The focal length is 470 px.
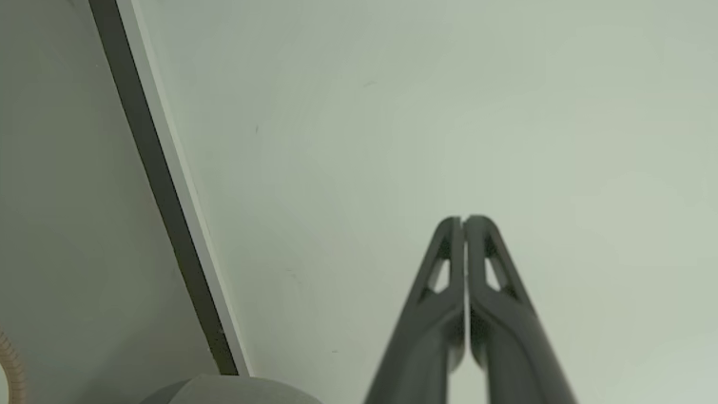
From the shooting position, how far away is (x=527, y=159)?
2.227ft

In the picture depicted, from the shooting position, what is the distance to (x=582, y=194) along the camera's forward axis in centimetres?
68.9

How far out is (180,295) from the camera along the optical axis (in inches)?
36.47

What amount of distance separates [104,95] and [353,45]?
1.208 ft

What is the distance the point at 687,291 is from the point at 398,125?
1.957 ft

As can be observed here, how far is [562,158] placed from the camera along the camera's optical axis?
2.183 feet

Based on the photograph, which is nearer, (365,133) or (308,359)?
(365,133)

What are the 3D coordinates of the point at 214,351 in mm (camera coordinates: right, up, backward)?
(-288, -305, -1020)

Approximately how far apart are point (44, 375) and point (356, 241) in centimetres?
44.6

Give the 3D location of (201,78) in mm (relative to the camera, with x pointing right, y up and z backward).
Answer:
(-224, 180, -722)

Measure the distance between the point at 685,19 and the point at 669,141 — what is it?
0.579 ft

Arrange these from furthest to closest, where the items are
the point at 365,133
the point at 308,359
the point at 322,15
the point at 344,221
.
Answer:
the point at 308,359 → the point at 344,221 → the point at 365,133 → the point at 322,15

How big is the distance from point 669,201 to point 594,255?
151mm

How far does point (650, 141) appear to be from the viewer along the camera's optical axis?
2.041 feet

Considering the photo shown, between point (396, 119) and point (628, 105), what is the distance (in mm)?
340

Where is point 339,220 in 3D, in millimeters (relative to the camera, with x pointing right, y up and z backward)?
(-30, -30, -803)

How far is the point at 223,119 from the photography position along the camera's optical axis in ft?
2.456

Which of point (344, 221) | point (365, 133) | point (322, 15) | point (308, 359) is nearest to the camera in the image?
point (322, 15)

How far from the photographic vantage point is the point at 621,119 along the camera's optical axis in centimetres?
61.7

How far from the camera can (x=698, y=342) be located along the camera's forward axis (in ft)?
2.585

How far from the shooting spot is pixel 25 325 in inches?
24.79

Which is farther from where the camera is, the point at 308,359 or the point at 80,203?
the point at 308,359

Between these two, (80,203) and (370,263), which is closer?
(80,203)
